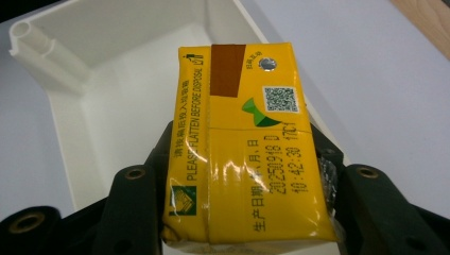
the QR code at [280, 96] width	11 mm
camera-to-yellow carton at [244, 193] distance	67 mm
